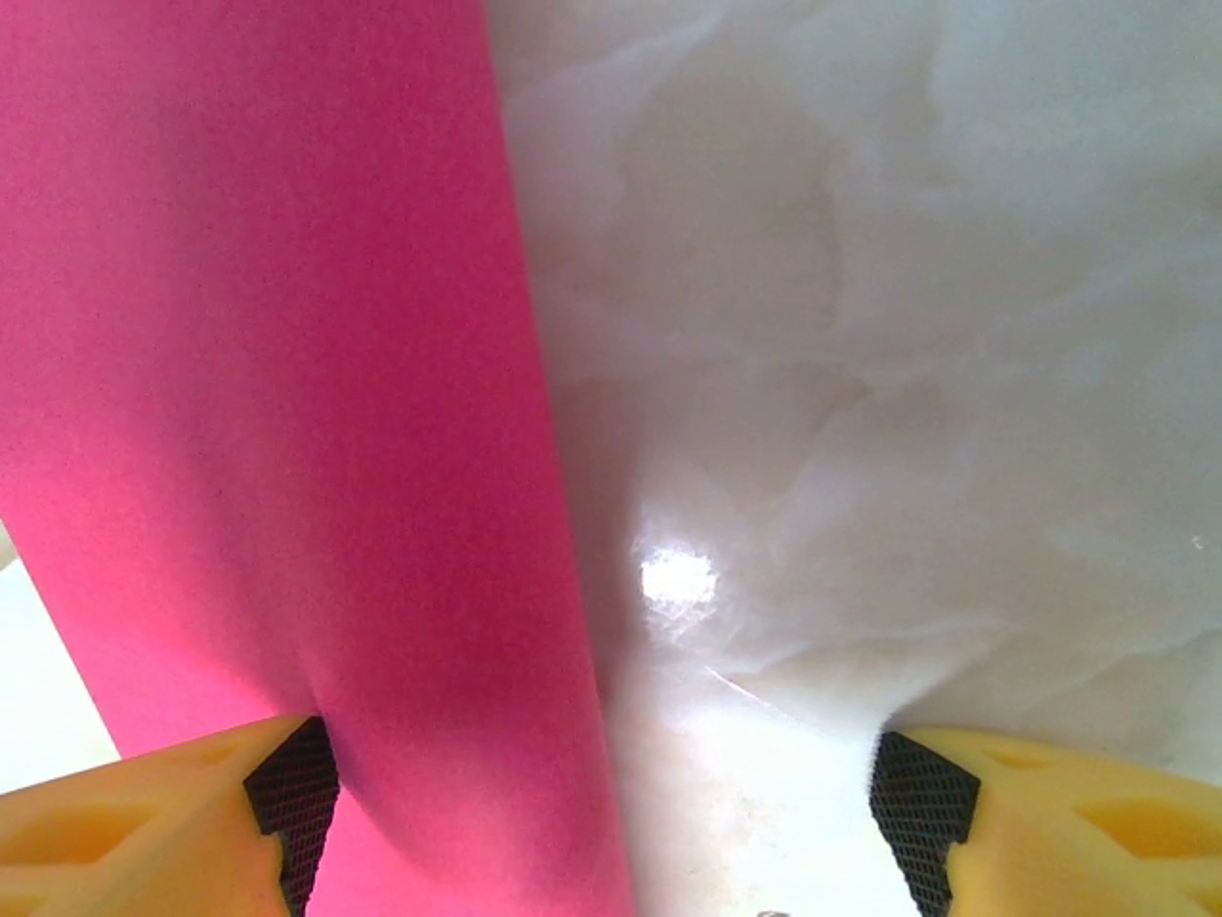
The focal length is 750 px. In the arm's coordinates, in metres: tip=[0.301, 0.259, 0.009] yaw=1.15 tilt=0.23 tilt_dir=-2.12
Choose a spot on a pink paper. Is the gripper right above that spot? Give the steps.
Pink paper: at (281, 497)
Where the gripper would land: (621, 734)
Offset right in the picture ≈ -0.037 m
Offset up in the picture ≈ 0.034 m
Picture right, in the arm's axes = (cos(yaw), sin(yaw)) = (cos(1.15), sin(1.15)) = (0.408, 0.913)
Picture up, in the arm's axes = (-sin(yaw), cos(yaw)) = (-0.913, 0.408)
Move = offset right × picture right + offset up × picture up = -0.037 × (0.408, 0.913) + 0.034 × (-0.913, 0.408) = (-0.046, -0.020) m
Target = tip + move = (0.301, 0.259) + (-0.046, -0.020) = (0.255, 0.239) m
Length of the move = √((-0.046)² + (-0.020)²) = 0.050 m
Lined up (within 0.02 m)? 0.050 ≥ 0.02, so no
